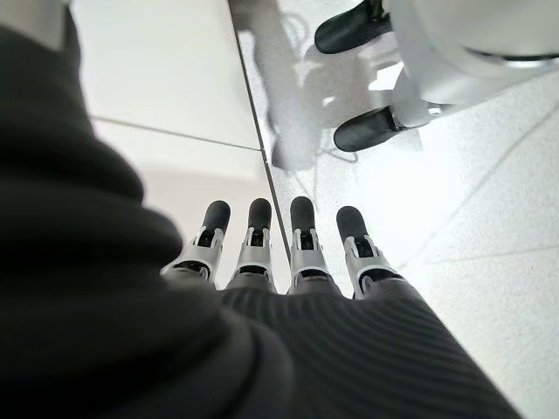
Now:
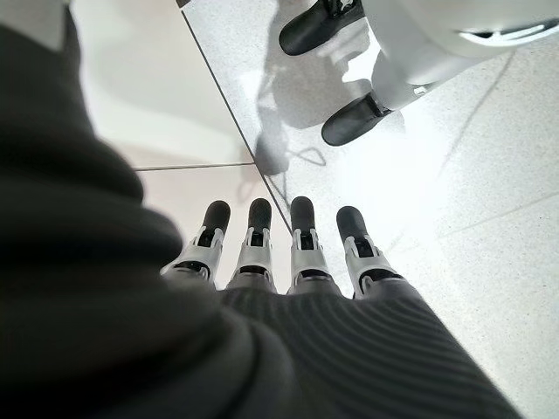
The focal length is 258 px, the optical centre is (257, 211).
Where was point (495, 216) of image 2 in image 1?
[487, 255]
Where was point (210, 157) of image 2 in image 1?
[214, 133]
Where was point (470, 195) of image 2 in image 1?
[466, 229]
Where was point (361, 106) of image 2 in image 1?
[378, 116]
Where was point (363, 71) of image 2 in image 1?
[390, 82]
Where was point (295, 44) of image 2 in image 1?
[329, 42]
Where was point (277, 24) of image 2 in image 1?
[315, 18]
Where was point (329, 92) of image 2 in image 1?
[351, 96]
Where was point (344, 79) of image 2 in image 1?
[370, 87]
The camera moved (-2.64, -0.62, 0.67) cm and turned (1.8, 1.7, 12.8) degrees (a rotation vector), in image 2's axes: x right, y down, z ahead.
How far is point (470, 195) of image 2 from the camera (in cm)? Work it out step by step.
In image 1: (466, 229)
Lens distortion: small
With the camera's turn undone = (466, 229) rotated by (-1.8, -1.7, -12.8) degrees = (453, 192)
Parallax in x = 453 - 470 = -17 px
Pixels from centre = 453 - 257 = 196 px
Depth = (focal length * move right - pixels from centre * move ahead) / parallax = (258 * (-2.64) - 196 * 0.67) / (-17) = (-681.12 - 131.32) / (-17) = -812.44 / (-17) = 47.8 cm
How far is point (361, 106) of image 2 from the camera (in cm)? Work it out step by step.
In image 1: (378, 116)
Lens distortion: small
With the camera's turn undone = (378, 116) rotated by (-1.8, -1.7, -12.8) degrees = (345, 103)
Parallax in x = 345 - 361 = -16 px
Pixels from centre = 345 - 257 = 88 px
Depth = (focal length * move right - pixels from centre * move ahead) / parallax = (258 * (-2.64) - 88 * 0.67) / (-16) = (-681.12 - 58.96) / (-16) = -740.08 / (-16) = 46.3 cm
